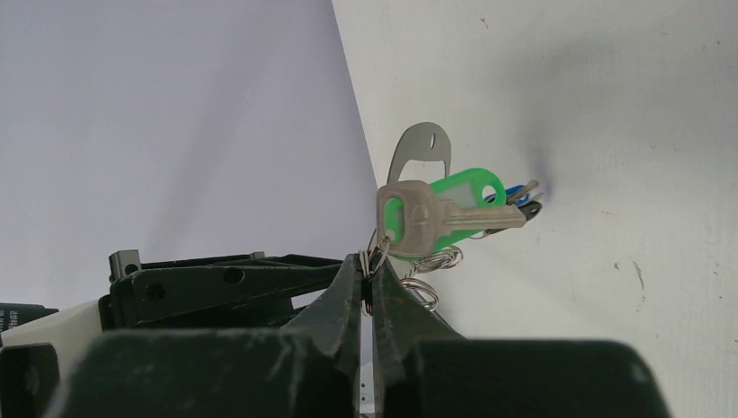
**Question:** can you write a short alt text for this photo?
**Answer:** a black gripper holds a bunch of keys with a green tag over a scuffed white surface.

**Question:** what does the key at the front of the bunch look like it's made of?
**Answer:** it looks like it's made of silvery metal.

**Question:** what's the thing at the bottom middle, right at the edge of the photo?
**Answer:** black gripper fingers

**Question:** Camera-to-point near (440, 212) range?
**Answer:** Around 0.146 m.

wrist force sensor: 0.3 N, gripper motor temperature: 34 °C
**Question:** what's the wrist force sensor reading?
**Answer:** 0.3 N

